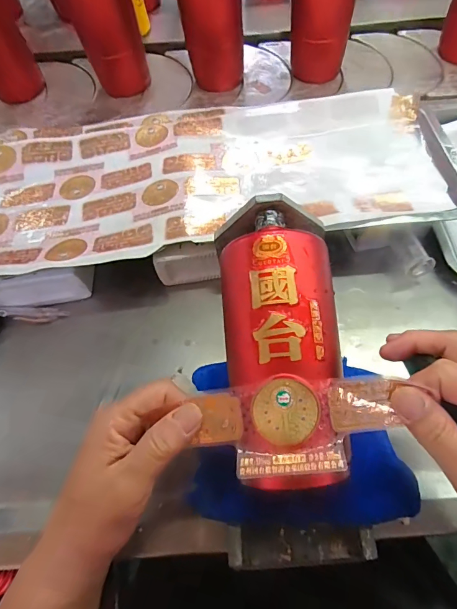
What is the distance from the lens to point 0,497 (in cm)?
38.9

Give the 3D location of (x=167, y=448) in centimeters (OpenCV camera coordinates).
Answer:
(-3.3, 8.3, 22.0)

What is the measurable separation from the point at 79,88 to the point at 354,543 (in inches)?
26.92

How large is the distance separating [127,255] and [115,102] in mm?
314

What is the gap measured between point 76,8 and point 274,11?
363mm

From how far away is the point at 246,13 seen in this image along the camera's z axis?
641 mm

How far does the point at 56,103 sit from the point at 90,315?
36.4cm

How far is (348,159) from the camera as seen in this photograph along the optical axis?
0.422 m

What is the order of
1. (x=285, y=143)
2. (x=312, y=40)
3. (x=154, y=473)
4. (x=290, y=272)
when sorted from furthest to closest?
(x=312, y=40) → (x=285, y=143) → (x=290, y=272) → (x=154, y=473)

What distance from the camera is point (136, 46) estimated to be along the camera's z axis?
521 millimetres

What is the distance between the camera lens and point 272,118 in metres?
0.453

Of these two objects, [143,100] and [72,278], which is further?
[143,100]

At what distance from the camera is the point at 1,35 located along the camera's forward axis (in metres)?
0.523

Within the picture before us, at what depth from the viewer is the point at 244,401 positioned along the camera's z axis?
0.232 m

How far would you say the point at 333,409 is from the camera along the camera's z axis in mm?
223

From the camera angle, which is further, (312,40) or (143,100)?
(143,100)

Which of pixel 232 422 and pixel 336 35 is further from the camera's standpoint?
pixel 336 35

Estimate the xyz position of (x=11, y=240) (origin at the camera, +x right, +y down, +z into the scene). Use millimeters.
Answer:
(-230, -69, 416)

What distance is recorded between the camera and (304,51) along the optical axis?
1.637 feet

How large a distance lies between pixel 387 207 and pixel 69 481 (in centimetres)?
35.9

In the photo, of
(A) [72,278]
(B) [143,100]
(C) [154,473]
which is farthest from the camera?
(B) [143,100]

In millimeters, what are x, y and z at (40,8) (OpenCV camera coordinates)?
(-361, -577, 730)

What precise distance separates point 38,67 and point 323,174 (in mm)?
480
